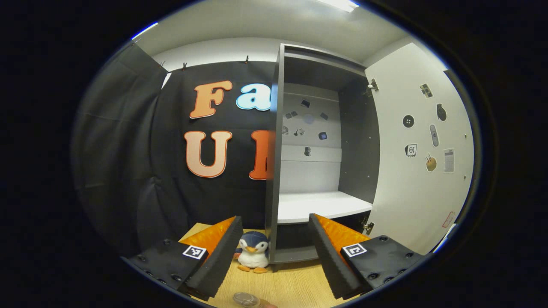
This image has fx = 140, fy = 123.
> So how far away from us is the cabinet at (319, 149) in this picture? (Unit: centimetres) Number only.
62.0
> whats closer to the camera the spot at (259, 243) or the spot at (229, 217)
spot at (259, 243)
> What's the range from the camera to the spot at (263, 173)? (Unit: centimetres) Number only.
72.6
